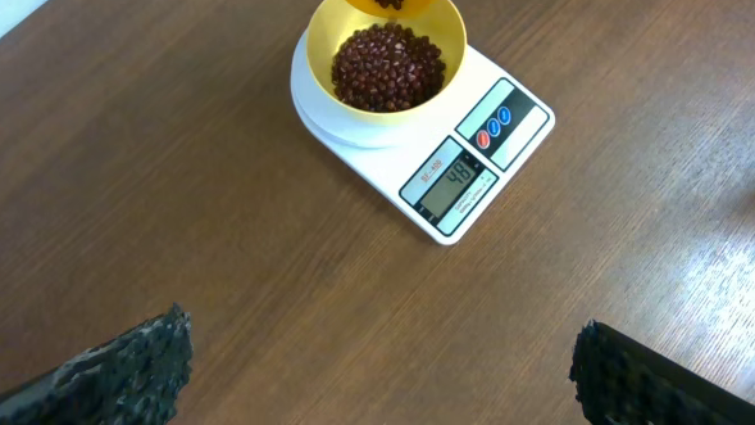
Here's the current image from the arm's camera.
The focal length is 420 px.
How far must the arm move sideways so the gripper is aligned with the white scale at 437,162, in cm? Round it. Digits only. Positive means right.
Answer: 4
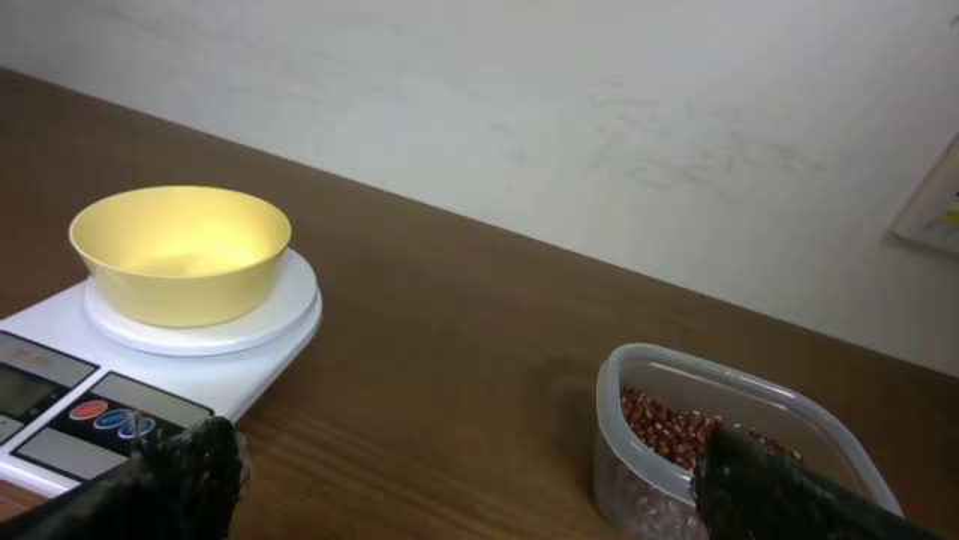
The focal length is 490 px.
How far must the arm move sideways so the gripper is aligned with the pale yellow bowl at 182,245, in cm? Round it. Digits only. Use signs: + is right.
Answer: -21
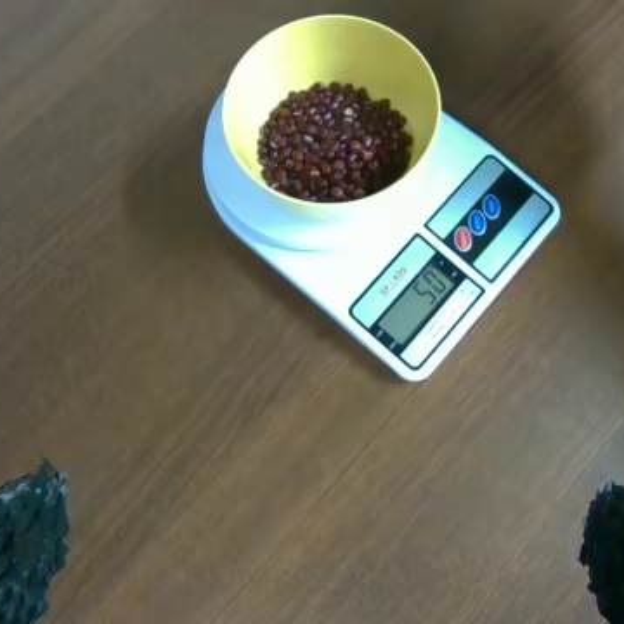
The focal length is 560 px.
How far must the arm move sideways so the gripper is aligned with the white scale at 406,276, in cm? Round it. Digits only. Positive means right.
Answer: 4
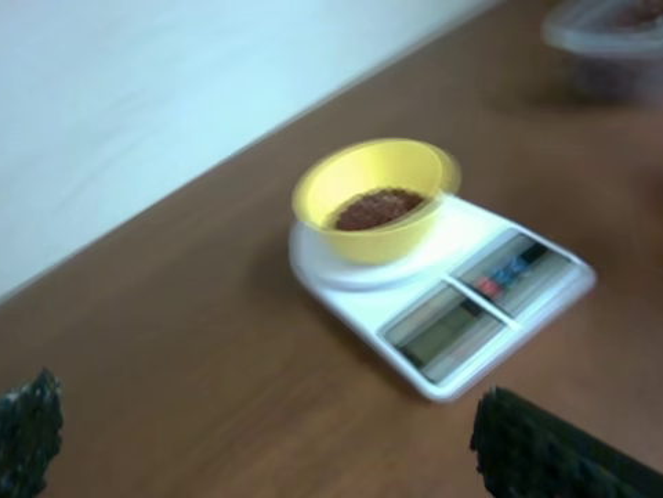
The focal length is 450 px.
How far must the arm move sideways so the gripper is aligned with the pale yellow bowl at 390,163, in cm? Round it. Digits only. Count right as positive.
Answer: 10
